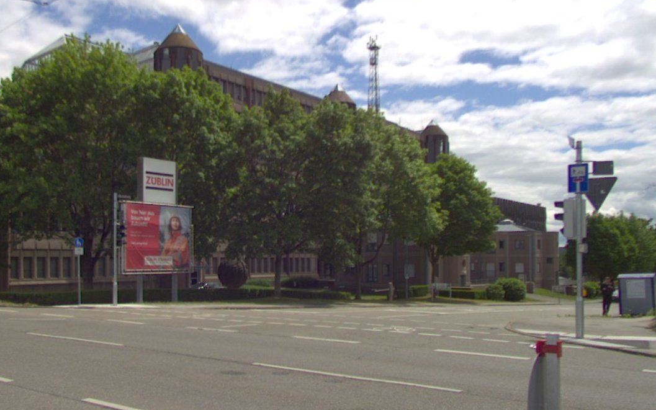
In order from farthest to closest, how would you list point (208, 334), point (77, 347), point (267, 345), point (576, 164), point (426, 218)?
point (426, 218), point (576, 164), point (208, 334), point (267, 345), point (77, 347)

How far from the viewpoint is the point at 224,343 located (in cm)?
1126

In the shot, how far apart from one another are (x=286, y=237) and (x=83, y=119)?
39.8 feet

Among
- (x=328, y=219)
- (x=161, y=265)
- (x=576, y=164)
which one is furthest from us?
(x=328, y=219)

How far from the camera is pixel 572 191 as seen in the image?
49.8 ft

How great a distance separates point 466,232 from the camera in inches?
1860

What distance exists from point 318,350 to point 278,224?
20.1 meters

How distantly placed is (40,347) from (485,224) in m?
41.4

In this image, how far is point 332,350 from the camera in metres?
10.7

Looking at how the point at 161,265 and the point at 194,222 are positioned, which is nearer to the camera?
the point at 161,265

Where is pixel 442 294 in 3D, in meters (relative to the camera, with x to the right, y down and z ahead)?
(9.64, 7.58, 55.54)

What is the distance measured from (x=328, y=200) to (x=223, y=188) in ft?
20.0

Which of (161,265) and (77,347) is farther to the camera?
(161,265)

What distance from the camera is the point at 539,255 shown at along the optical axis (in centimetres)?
8077

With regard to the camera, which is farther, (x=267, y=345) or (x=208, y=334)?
(x=208, y=334)

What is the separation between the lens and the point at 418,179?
3901 cm

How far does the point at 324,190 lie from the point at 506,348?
64.5ft

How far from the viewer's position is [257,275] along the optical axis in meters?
69.4

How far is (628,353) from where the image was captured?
39.6 feet

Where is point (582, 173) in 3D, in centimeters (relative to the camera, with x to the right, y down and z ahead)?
(552, -65, 1509)

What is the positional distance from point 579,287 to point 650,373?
74579 millimetres

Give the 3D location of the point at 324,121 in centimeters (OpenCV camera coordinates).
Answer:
(-24, -411, 3221)

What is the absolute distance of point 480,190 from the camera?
48703 mm
